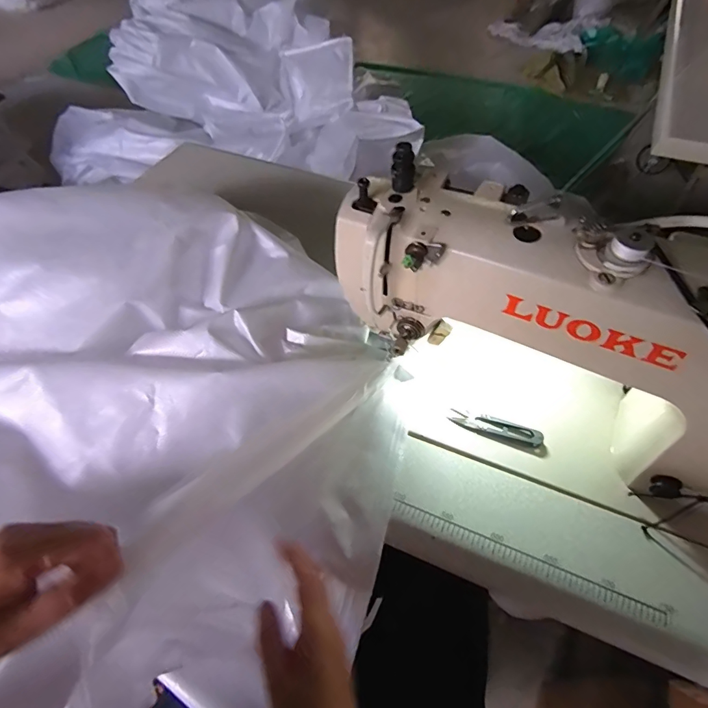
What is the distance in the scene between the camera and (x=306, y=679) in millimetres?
289

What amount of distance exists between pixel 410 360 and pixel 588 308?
0.832ft

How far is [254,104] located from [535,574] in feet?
5.759

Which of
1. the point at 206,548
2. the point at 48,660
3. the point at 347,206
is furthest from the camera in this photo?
the point at 347,206

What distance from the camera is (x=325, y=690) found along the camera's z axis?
28.3 cm

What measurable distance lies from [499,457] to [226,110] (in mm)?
1626

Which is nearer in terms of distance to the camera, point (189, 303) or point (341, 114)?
point (189, 303)

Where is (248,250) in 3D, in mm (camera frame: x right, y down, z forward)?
(-122, -120, 528)

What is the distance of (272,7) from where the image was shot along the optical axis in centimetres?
159.1

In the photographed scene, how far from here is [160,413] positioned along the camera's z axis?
1.438 ft

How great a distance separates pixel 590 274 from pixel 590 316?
29mm

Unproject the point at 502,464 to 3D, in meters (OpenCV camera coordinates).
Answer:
(0.160, 0.118, 0.441)

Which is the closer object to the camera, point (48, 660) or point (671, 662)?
point (48, 660)

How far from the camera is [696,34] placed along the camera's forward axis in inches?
45.10

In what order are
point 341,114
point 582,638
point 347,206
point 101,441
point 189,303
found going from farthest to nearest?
point 341,114 → point 582,638 → point 189,303 → point 101,441 → point 347,206

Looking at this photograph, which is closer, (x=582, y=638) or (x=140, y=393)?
(x=140, y=393)

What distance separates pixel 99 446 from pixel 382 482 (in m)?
0.281

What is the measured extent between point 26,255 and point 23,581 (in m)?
0.381

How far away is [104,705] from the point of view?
0.284 meters

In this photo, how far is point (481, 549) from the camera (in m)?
0.390

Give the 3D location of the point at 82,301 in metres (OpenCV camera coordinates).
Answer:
(-0.283, -0.053, 0.482)

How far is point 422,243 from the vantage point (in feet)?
1.077

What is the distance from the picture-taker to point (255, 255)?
20.82 inches
